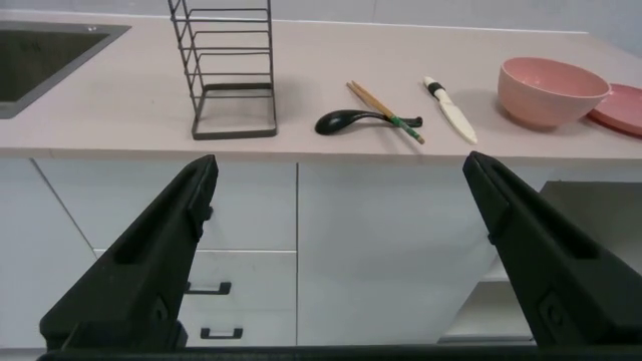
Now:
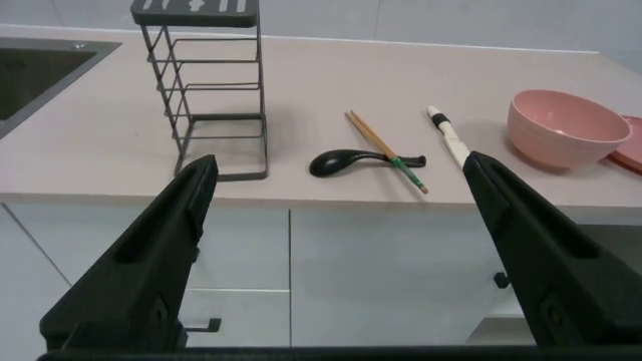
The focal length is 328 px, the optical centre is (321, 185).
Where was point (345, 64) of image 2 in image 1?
[345, 43]
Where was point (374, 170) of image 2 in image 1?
[375, 129]
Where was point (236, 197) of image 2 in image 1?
[248, 150]
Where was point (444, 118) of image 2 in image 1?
[439, 86]
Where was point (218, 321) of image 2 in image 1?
[228, 284]
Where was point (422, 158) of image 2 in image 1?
[419, 119]
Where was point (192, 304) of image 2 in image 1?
[203, 266]
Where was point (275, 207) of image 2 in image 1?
[284, 160]
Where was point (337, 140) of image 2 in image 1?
[340, 105]
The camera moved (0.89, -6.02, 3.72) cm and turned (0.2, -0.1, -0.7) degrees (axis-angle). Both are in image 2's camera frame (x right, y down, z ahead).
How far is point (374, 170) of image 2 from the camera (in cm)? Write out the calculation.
In image 1: (375, 129)
Lens distortion: small
With the camera's turn undone = (375, 129) rotated by (-0.2, 0.1, 0.7) degrees = (376, 131)
Disparity in y = 131 - 170 = -39 px
Pixels from centre = 131 - 185 = -54 px
Depth = (focal length * move down - pixels from centre * move ahead) / disparity = (328 * (-6.02) - (-54) * 3.72) / (-39) = (-1974.56 - (-200.88)) / (-39) = -1773.68 / (-39) = 45.5 cm
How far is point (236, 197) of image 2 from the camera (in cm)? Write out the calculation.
In image 1: (248, 150)
Lens distortion: small
With the camera's turn undone = (248, 150) rotated by (-0.2, 0.1, 0.7) degrees = (249, 150)
Disparity in y = 150 - 197 = -47 px
Pixels from centre = 150 - 185 = -35 px
Depth = (focal length * move down - pixels from centre * move ahead) / disparity = (328 * (-6.02) - (-35) * 3.72) / (-47) = (-1974.56 - (-130.2)) / (-47) = -1844.36 / (-47) = 39.2 cm
